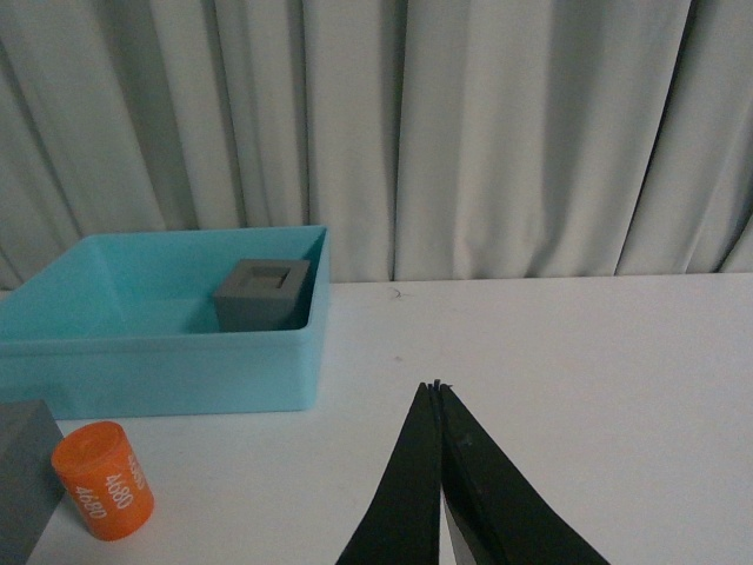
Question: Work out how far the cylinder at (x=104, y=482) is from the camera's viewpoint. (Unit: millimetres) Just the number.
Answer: 327

